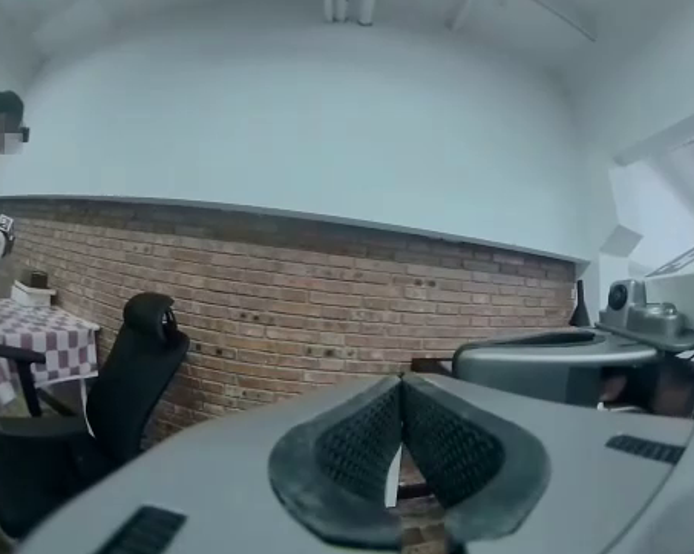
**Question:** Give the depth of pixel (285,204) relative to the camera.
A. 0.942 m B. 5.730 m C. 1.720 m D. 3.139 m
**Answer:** A

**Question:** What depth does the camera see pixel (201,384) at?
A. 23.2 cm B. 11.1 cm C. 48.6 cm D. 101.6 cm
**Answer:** D

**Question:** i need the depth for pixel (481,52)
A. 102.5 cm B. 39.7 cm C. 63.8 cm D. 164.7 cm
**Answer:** A

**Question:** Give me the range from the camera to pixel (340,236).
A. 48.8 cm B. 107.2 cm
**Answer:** B

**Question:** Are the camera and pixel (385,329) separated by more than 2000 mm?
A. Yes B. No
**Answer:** B

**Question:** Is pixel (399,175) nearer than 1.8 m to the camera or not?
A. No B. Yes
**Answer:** B

